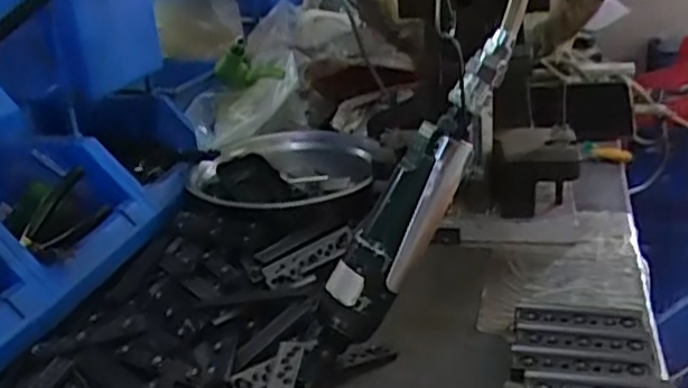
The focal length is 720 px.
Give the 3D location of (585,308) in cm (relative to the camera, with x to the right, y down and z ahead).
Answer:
(17.9, 8.5, 53.5)

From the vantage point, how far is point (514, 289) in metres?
0.582

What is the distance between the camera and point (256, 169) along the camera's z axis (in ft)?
2.414

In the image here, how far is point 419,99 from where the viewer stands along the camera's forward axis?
3.017 feet

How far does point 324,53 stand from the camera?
0.918m

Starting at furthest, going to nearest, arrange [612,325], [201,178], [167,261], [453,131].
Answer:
1. [201,178]
2. [167,261]
3. [612,325]
4. [453,131]

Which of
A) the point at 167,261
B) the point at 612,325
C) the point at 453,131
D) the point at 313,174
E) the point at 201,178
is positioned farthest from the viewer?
the point at 313,174

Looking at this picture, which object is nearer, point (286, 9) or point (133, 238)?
point (133, 238)

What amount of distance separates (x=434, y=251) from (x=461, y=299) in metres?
0.100

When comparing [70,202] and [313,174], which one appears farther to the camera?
[313,174]

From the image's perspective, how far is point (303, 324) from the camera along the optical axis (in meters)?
0.516

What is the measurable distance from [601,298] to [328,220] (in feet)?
0.789

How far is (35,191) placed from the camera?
64.2 centimetres

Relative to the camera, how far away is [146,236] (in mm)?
651

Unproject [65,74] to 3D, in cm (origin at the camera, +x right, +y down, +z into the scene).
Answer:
(-24.6, -10.5, 63.6)

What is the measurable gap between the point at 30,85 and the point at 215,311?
0.271 metres

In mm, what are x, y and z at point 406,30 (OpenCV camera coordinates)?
(66, -173, 764)

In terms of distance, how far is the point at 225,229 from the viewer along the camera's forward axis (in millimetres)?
643

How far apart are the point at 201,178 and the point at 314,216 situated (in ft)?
0.446

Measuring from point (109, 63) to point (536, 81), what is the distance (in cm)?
50.9

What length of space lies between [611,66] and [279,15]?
0.413 meters

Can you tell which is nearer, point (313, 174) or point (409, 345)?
point (409, 345)

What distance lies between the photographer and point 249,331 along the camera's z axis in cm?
53.5
